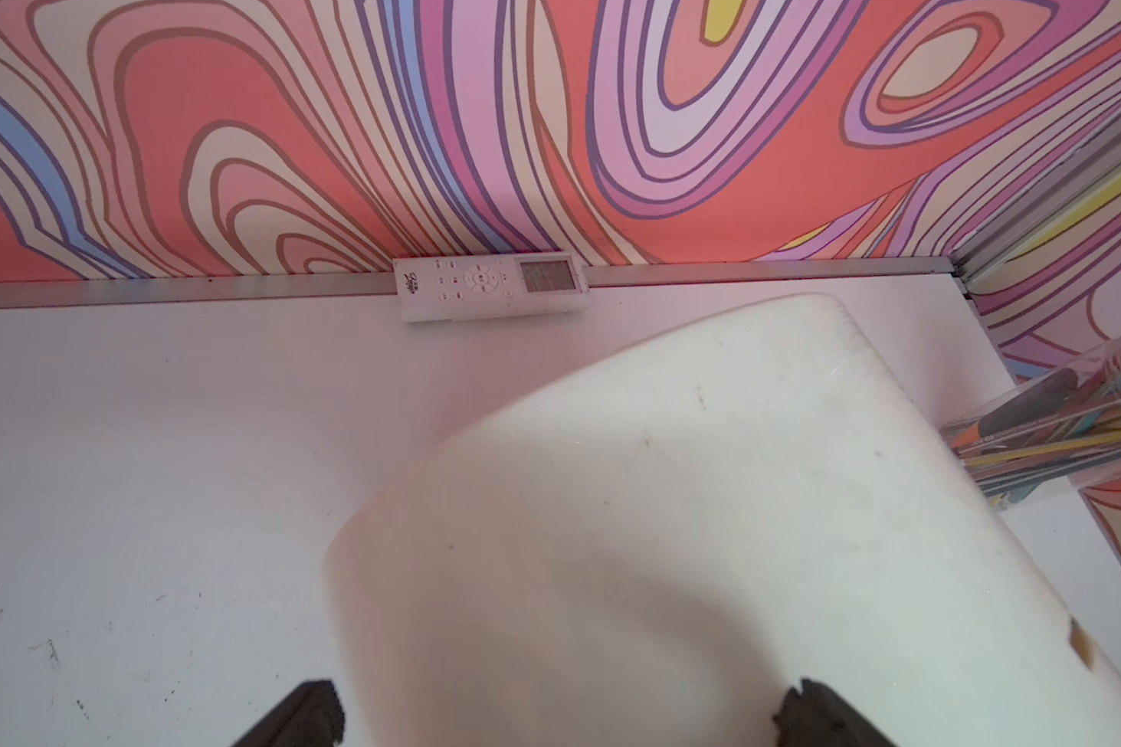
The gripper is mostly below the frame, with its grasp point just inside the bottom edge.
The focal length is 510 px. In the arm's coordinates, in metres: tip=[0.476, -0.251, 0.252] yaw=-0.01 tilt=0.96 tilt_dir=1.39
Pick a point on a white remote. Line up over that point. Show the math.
White remote: pixel (490, 284)
Where the gripper would land: (547, 712)
Error right in the image ≈ -0.002 m
Error up in the image ≈ 0.278 m
Image right, in the arm's axes = (cos(yaw), sin(yaw)) = (cos(-0.01), sin(-0.01)) = (1.000, -0.010)
Image up, in the arm's axes = (-sin(yaw), cos(yaw)) = (0.010, 1.000)
Move = error right * image right + error up * image up = -0.002 * (1.000, -0.010) + 0.278 * (0.010, 1.000) = (0.001, 0.278) m
New position = tip + move = (0.476, -0.251) + (0.001, 0.278) = (0.477, 0.027) m
Length of the move = sqrt(0.001^2 + 0.278^2) = 0.278 m
Already lined up (within 0.02 m)? 0.278 >= 0.02, so no
